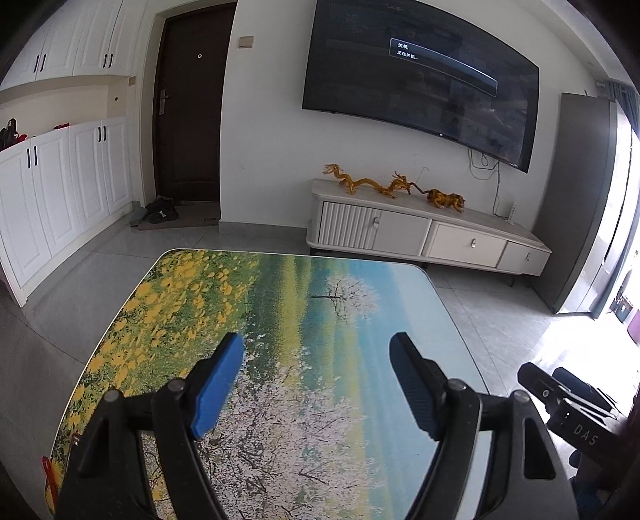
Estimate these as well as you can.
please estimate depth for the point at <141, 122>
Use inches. 57.0 in.
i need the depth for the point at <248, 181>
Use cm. 138.2 cm.
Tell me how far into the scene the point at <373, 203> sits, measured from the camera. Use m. 1.137 m.
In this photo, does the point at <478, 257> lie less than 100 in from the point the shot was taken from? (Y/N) Y.
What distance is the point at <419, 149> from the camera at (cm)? 122.5 cm.
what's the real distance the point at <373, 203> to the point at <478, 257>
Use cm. 78.5 cm.
